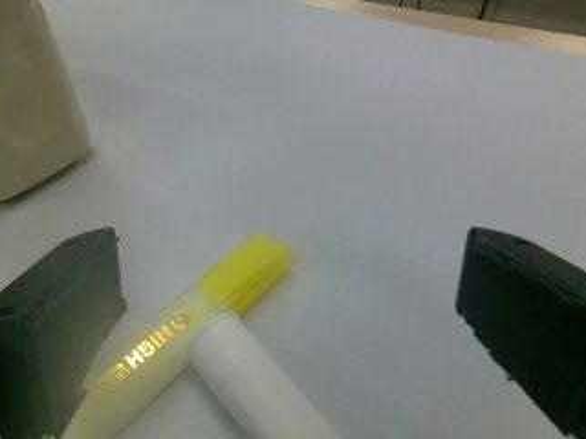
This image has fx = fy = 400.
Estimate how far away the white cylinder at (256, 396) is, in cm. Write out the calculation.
Physical size ≈ 2.2 cm
Opposite edges: (234, 416), (284, 373)
Apparent size = √((284 − 234)² + (416 − 373)²) = 66 px
Depth = focal length × physical size ÷ apparent size = 400 × 2.2 ÷ 66 = 13.3 cm
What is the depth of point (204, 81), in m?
0.324
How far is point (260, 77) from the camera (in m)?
0.325
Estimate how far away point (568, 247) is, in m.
0.191
